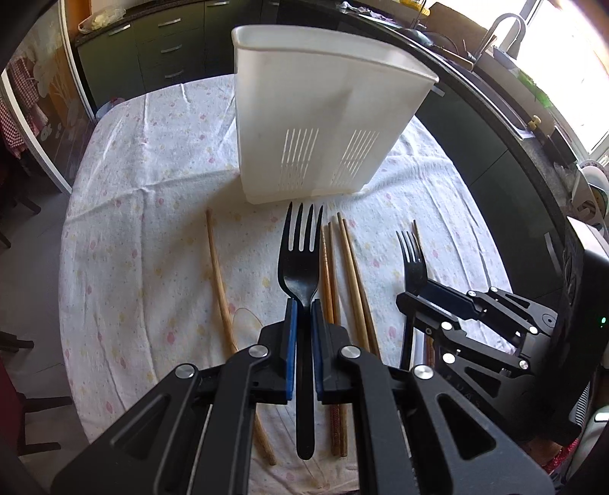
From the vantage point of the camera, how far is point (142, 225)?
198 mm

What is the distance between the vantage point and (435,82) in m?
0.118

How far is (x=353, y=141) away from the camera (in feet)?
0.562

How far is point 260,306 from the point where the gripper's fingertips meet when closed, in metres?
0.073

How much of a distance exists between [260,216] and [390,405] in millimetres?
199

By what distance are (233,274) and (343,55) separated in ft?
0.607

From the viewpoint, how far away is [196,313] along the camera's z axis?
17.9 centimetres

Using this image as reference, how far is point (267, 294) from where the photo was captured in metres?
0.198

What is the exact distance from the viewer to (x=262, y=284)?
200 mm

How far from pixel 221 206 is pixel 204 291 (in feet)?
0.281

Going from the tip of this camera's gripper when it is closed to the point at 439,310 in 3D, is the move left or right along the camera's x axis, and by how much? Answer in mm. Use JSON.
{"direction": "right", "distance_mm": 96}

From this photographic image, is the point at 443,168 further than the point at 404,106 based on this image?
Yes

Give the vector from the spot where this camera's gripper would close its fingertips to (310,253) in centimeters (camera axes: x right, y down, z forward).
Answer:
(0.5, -3.2, 0.8)

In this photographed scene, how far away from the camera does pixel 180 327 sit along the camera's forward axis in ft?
0.563

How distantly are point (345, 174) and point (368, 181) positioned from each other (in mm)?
40

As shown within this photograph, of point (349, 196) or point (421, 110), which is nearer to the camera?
point (349, 196)

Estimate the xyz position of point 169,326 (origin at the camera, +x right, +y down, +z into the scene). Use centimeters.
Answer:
(-11.4, 6.5, 17.0)

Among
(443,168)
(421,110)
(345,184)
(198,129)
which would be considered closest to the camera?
(345,184)

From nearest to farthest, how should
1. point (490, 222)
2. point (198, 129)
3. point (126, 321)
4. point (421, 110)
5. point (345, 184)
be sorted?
point (126, 321) < point (345, 184) < point (198, 129) < point (490, 222) < point (421, 110)

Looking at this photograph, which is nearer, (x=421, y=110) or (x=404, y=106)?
(x=404, y=106)

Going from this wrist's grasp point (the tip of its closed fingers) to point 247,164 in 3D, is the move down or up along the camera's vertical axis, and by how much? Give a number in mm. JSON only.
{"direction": "up", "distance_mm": 101}

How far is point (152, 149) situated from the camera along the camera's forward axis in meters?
0.235

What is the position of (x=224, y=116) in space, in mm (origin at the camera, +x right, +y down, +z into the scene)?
(-109, -186, 276)

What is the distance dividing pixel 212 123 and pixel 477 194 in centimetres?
68.6

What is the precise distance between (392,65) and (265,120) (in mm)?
90

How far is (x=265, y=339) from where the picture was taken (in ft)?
0.300

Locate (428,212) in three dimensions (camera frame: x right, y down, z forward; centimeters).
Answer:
(16.4, -4.9, 27.3)
